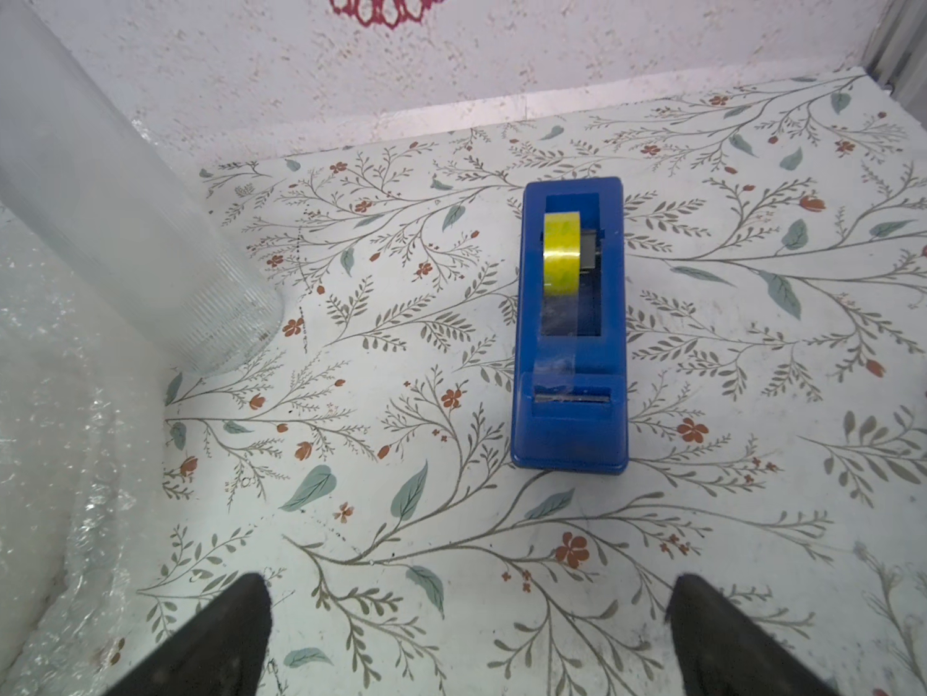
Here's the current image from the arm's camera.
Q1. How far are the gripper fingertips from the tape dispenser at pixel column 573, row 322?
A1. 13.9 centimeters in a straight line.

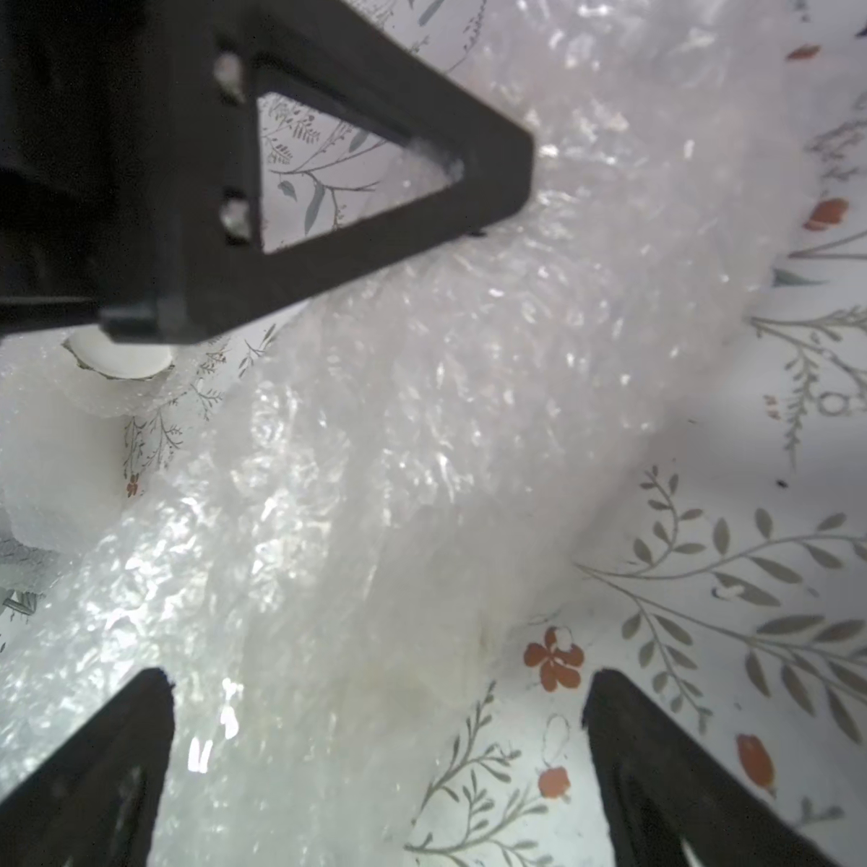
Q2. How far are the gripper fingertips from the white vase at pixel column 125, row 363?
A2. 34.7 centimeters in a straight line.

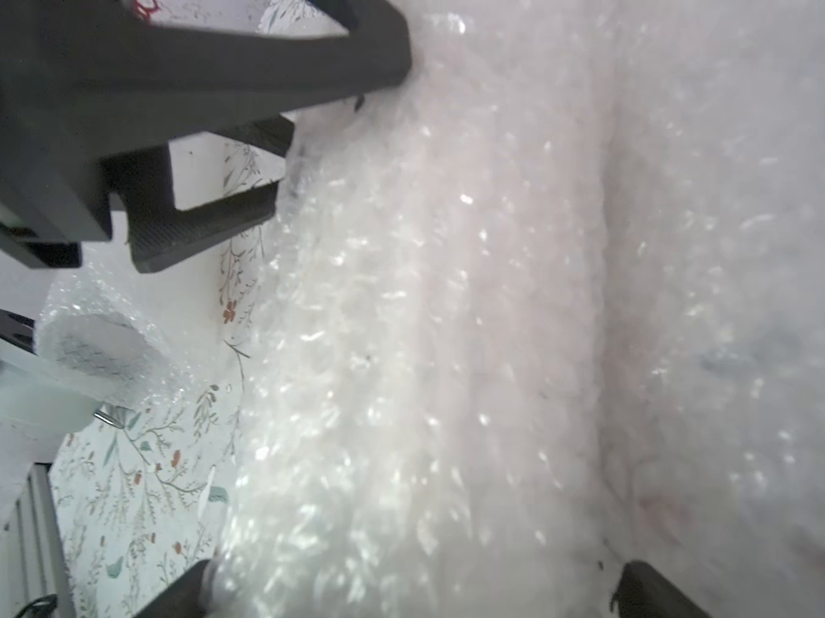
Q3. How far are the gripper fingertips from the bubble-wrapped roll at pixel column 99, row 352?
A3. 30.4 centimeters in a straight line.

